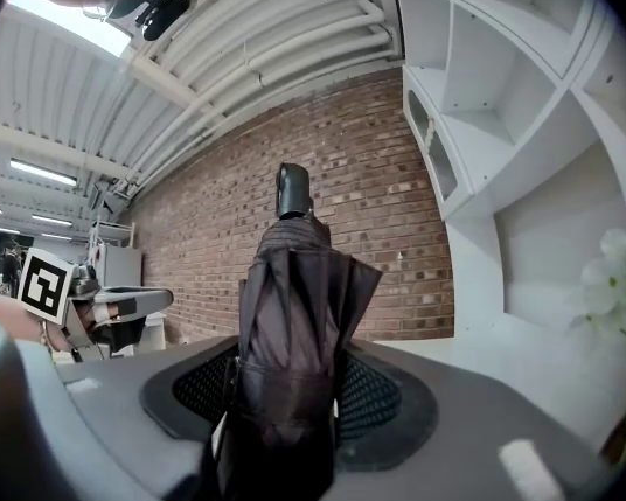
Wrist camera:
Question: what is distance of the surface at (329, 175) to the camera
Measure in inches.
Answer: Roughly 39.5 inches

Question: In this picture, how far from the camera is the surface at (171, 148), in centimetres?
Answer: Roughly 136.8 centimetres

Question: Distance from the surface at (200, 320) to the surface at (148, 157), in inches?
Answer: Roughly 75.6 inches

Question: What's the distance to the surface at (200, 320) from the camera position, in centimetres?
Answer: Roughly 127.6 centimetres

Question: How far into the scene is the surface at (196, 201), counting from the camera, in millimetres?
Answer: Roughly 1443 millimetres

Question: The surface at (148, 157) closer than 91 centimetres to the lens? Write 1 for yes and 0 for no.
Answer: 0

